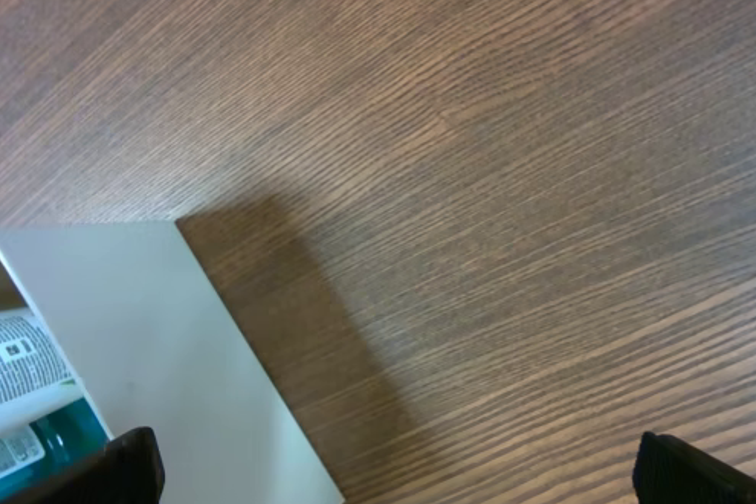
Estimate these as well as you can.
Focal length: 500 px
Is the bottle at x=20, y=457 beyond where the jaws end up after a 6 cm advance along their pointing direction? yes
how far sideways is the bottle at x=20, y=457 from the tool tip left: 20.7 cm
